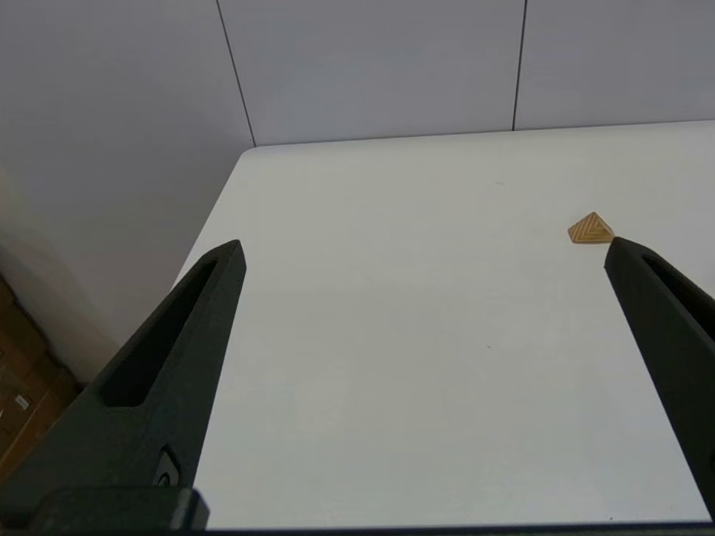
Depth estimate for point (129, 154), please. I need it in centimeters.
Looks like 79.8 cm.

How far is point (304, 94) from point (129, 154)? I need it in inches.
Estimated: 12.2 in.

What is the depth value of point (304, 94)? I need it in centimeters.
About 70.5 cm.

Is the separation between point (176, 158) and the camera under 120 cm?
Yep

